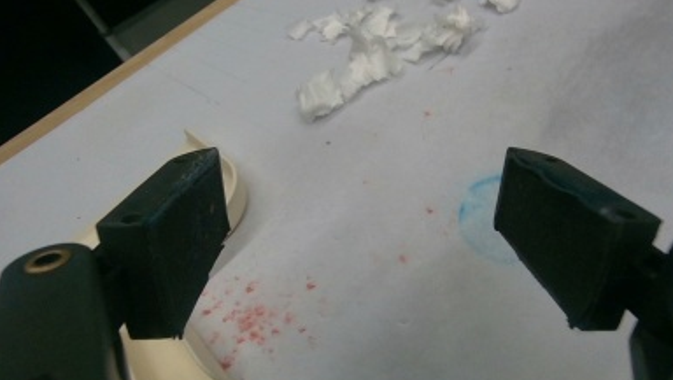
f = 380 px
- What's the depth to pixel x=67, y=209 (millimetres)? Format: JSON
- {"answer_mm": 281}
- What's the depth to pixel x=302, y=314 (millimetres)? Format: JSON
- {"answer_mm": 174}
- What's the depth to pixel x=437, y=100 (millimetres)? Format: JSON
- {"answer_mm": 237}
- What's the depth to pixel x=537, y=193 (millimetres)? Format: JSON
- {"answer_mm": 91}
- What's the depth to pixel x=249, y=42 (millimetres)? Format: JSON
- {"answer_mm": 364}
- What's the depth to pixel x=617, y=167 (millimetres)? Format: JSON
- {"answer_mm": 173}
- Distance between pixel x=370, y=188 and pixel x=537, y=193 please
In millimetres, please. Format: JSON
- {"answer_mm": 122}
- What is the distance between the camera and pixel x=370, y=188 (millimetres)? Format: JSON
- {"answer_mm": 209}
